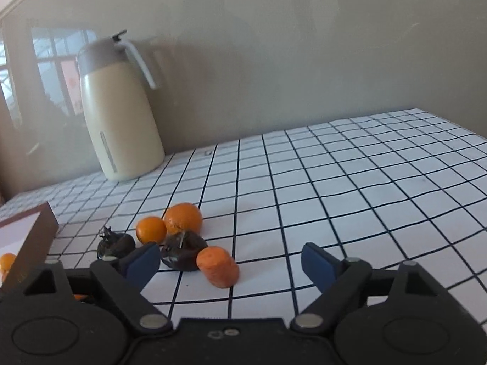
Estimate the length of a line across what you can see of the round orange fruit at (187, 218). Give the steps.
Real size ≈ 4.1 cm
Edges: (163, 218), (202, 218)
Size in the image = 202 - 163 = 39 px
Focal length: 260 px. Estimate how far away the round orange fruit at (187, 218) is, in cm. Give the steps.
Depth = focal length · real size / size in the image = 260 · 4.1 / 39 = 27.3 cm
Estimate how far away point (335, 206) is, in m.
0.26
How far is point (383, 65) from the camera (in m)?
0.47
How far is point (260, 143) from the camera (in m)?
0.49
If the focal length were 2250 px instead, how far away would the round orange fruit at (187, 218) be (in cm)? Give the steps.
Depth = focal length · real size / size in the image = 2250 · 4.1 / 39 = 236.5 cm
